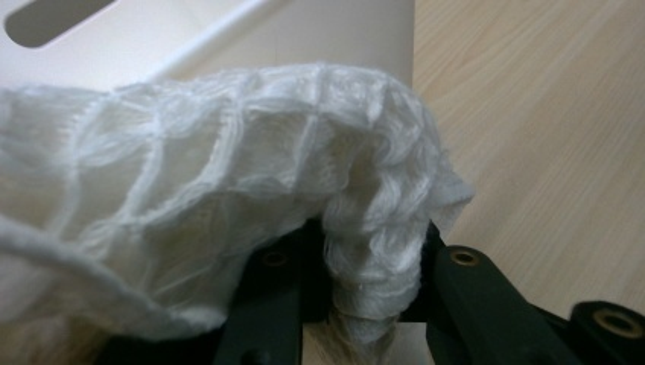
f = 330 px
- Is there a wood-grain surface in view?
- Yes, on the right.
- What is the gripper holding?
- It is holding a piece of white, net-like knitted fabric.
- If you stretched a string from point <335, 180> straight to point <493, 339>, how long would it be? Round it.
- They're about 0.04 m apart.
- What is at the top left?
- A white plastic container with a slot-shaped opening
